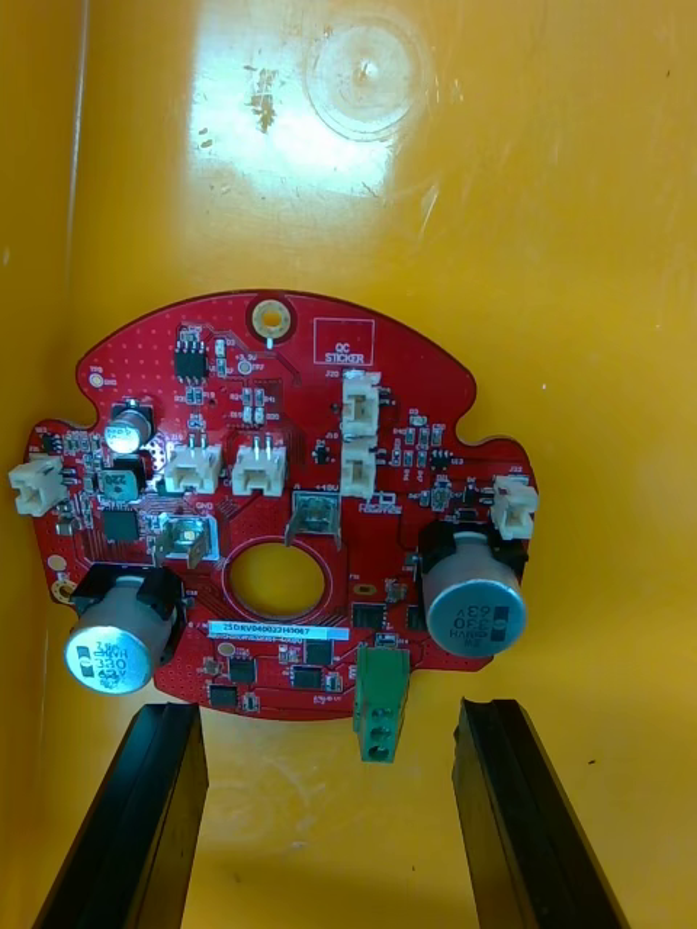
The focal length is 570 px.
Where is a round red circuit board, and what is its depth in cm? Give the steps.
Location: (291, 423)
Edges: (26, 448), (521, 573)
Size in pixels = √((521 − 26)² + (573 − 448)²) = 511 px
Real size ≈ 8.8 cm
Distance from the camera = focal length × real size / size in pixels = 570 × 8.8 / 511 = 9.8 cm
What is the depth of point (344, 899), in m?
0.139
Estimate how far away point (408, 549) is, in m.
0.104
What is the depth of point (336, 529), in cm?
10.2
